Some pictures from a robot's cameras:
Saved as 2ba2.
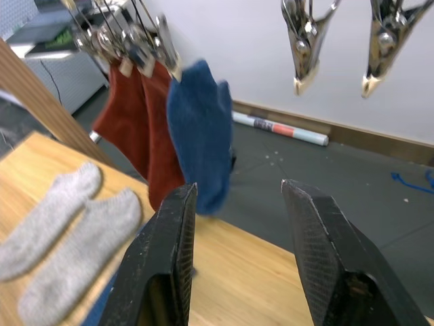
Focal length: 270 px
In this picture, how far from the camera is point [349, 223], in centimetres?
Estimated at 6.7 centimeters.

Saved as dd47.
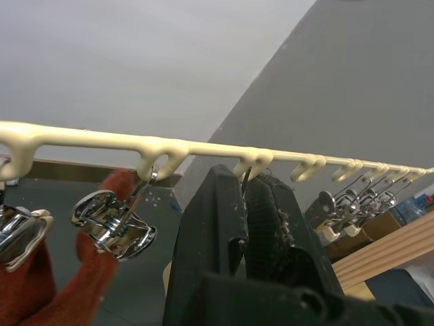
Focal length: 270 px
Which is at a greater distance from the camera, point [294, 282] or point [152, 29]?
Point [152, 29] is farther.

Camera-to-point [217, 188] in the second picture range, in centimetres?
I'd say 7.6 centimeters.

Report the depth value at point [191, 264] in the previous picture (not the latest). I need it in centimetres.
It's about 7.9 centimeters away.

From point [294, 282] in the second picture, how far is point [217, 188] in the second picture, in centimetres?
approx 3.0 centimeters

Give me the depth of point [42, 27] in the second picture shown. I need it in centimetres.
It's about 43.6 centimeters away.

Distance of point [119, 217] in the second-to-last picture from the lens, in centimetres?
About 34.8 centimeters from the camera.

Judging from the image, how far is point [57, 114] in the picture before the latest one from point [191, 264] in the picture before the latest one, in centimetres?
Around 49.1 centimeters, point to point.

